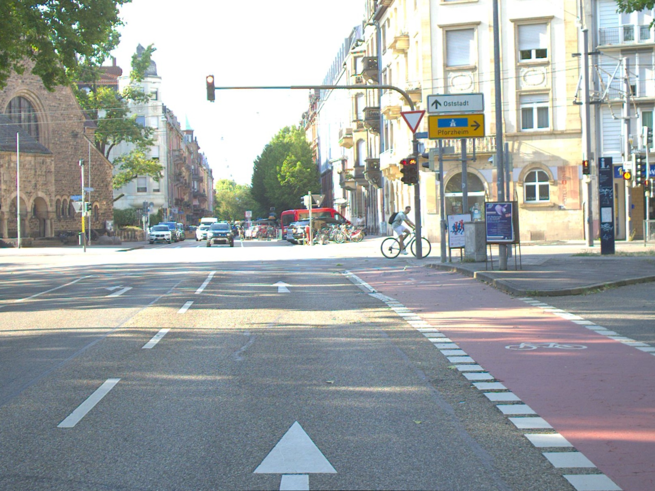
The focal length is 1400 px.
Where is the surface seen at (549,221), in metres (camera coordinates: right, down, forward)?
(11.61, -1.23, 73.13)

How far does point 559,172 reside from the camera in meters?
78.2

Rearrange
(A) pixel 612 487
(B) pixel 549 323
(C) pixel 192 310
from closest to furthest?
(A) pixel 612 487 → (B) pixel 549 323 → (C) pixel 192 310

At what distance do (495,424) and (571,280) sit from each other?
16599 mm

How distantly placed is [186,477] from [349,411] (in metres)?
2.79

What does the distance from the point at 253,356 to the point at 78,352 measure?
6.74 feet

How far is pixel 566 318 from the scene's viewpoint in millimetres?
18867

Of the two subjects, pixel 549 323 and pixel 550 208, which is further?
pixel 550 208

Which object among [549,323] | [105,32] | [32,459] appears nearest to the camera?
[32,459]

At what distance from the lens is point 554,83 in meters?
72.8

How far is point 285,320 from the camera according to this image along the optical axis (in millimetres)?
19612

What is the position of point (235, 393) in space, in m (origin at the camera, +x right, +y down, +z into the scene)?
(-0.77, 1.23, 11.71)

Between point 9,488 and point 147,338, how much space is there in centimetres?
938

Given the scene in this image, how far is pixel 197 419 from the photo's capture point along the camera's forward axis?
10.3 m

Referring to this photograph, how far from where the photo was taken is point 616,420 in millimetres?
10197

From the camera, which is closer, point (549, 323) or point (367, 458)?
point (367, 458)

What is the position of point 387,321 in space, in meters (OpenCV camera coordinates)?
(0.81, 1.03, 19.03)

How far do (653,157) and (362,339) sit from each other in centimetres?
4634

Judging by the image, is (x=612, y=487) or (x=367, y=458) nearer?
(x=612, y=487)

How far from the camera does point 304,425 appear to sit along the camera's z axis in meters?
9.95

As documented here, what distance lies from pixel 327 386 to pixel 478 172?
6323cm

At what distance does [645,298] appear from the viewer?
2263 centimetres

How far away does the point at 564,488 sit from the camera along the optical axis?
7.78 metres
